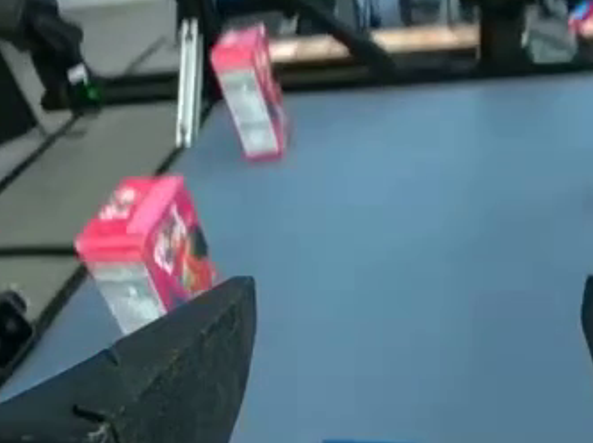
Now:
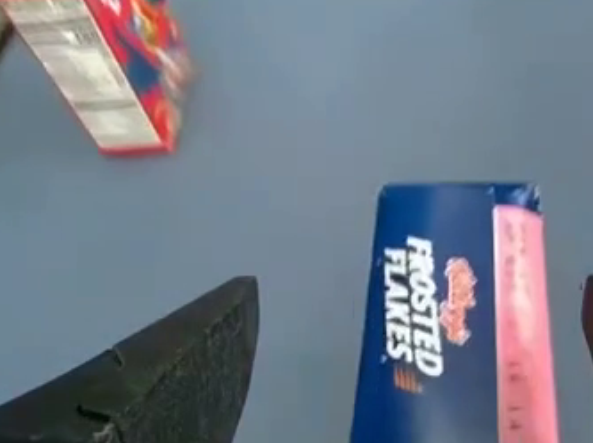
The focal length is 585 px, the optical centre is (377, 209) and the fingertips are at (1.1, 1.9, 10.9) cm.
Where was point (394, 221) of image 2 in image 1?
out of view
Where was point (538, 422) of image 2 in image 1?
out of view
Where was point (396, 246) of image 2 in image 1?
out of view
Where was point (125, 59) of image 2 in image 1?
[170, 304]
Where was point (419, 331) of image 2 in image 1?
out of view
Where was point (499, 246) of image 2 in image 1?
out of view
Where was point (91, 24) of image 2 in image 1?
[149, 282]
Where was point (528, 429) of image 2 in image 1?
out of view
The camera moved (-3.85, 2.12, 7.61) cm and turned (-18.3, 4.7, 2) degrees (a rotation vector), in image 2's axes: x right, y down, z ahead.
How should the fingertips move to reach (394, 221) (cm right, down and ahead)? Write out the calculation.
In image 1: out of view, so can't triangulate
Depth ≈ 13.9 cm
Right of the camera = (x - centre x) · depth / focal length = (394 - 377) · 13.9 / 585 = 0.4 cm
Down from the camera = (y - centre y) · depth / focal length = (221 - 209) · 13.9 / 585 = 0.3 cm
From the fingertips = (right, down, depth) - fingertips = (0.4, 0.3, 13.9) - (1.1, 1.9, 10.9) = (-0.7, -1.6, 3.0) cm
Would the fingertips close on that exact spot? no
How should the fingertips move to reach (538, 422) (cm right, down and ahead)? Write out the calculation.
In image 1: out of view, so can't triangulate
Depth ≈ 11.3 cm
Right of the camera = (x - centre x) · depth / focal length = (538 - 377) · 11.3 / 585 = 3.1 cm
Down from the camera = (y - centre y) · depth / focal length = (422 - 209) · 11.3 / 585 = 4.1 cm
From the fingertips = (right, down, depth) - fingertips = (3.1, 4.1, 11.3) - (1.1, 1.9, 10.9) = (2.0, 2.2, 0.4) cm
Would the fingertips close on that exact spot? no
